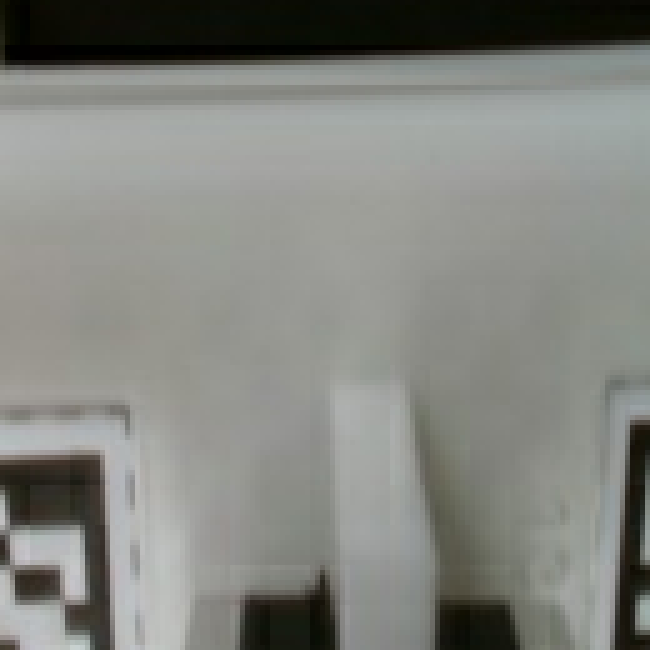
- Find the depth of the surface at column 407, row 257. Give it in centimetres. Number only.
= 10.2
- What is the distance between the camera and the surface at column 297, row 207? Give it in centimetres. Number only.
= 10.0
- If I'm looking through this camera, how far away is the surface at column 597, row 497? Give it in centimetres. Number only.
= 11.2
